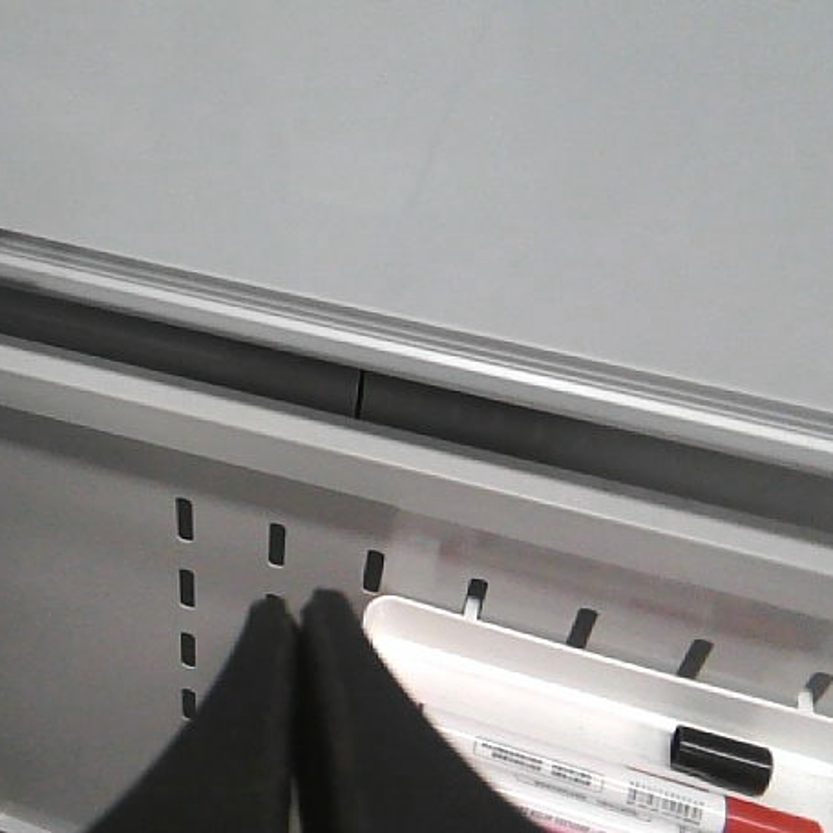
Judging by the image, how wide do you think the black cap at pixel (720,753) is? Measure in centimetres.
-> 1.7 cm
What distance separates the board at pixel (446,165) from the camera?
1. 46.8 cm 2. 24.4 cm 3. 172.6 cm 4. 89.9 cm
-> 2. 24.4 cm
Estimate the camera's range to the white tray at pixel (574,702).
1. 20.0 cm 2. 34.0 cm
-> 2. 34.0 cm
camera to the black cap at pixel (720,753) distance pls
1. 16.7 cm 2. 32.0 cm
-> 2. 32.0 cm
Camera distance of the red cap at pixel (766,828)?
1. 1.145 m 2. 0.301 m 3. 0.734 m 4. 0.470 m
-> 2. 0.301 m
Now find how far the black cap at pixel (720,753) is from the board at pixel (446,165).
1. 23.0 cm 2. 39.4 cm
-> 1. 23.0 cm
